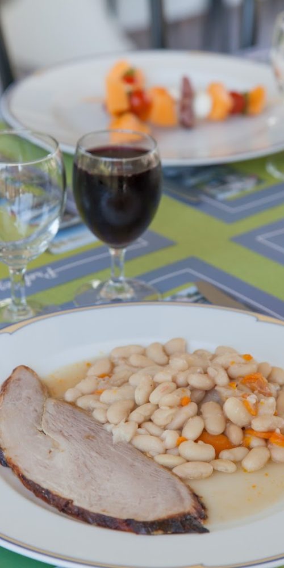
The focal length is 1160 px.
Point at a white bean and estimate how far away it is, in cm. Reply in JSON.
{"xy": [193, 470], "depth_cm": 65.9}
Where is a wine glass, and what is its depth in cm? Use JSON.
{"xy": [116, 203], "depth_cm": 80.7}
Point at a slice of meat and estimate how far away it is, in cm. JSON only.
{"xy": [186, 104], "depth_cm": 104.5}
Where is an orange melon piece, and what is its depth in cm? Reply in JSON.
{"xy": [129, 124], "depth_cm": 102.6}
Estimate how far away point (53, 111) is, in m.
1.078
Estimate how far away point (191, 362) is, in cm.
71.6
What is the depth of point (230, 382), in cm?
70.5
